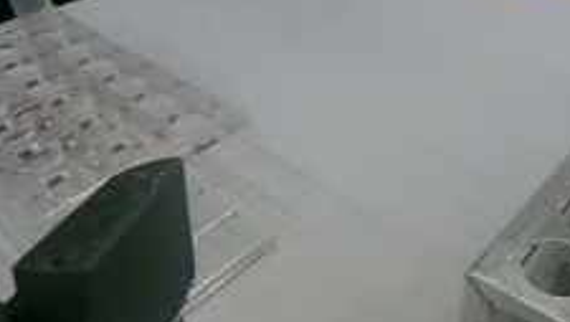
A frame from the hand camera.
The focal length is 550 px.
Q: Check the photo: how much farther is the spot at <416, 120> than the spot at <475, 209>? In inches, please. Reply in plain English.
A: The difference in camera distance, the spot at <416, 120> minus the spot at <475, 209>, is 2.4 inches.
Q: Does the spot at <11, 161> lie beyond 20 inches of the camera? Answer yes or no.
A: no
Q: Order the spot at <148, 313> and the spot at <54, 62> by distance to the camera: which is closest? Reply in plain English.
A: Looking at the spot at <148, 313> and the spot at <54, 62>, what sits nearer the lens is the spot at <148, 313>.
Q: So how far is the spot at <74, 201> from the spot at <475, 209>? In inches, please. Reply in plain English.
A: The segment joining the spot at <74, 201> and the spot at <475, 209> has a length of 6.7 inches.
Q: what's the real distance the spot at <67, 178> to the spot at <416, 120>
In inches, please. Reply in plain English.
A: The distance separating the spot at <67, 178> and the spot at <416, 120> is roughly 7.5 inches.
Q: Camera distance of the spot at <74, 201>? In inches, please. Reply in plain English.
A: Relative to the camera, the spot at <74, 201> sits at a depth of 7.1 inches.
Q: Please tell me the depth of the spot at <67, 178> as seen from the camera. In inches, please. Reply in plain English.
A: Along the camera's viewing axis, the spot at <67, 178> is 7.7 inches out.
